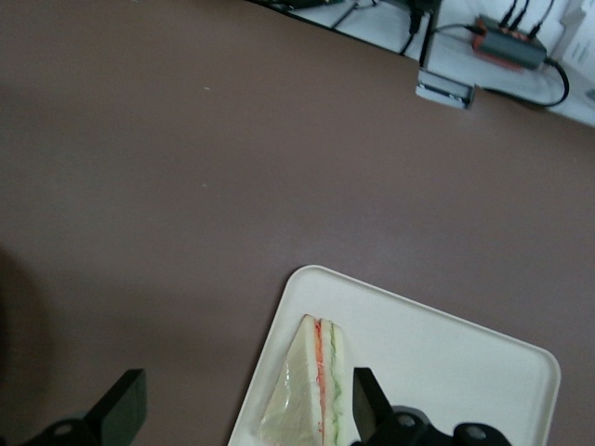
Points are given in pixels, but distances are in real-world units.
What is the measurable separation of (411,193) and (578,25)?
337mm

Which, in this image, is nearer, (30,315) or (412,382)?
(30,315)

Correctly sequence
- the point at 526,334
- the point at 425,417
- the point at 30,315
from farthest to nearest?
the point at 526,334 > the point at 425,417 > the point at 30,315

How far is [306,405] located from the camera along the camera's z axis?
378 mm

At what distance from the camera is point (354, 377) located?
5.51 inches

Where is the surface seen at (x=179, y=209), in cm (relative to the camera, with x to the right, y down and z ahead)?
(-14.0, -2.1, 42.0)

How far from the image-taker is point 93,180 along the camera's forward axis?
0.409 metres

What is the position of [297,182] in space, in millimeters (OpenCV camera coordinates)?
(-4, -56, 446)

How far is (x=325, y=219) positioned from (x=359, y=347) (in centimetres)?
15.8

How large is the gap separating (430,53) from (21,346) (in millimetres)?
610

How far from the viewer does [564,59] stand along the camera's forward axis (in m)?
0.507

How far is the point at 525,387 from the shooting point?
45.6cm

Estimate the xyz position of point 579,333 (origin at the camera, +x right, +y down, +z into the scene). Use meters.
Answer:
(0.373, 0.140, 0.478)

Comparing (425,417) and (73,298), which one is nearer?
(73,298)

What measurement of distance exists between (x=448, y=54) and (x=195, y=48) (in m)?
0.343

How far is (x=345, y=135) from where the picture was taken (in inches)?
18.28

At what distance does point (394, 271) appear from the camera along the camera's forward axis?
0.450m

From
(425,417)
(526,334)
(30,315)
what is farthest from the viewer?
(526,334)

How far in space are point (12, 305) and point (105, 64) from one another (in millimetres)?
290

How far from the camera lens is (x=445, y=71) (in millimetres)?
498

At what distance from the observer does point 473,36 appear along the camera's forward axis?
505mm

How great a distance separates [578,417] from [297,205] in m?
0.450
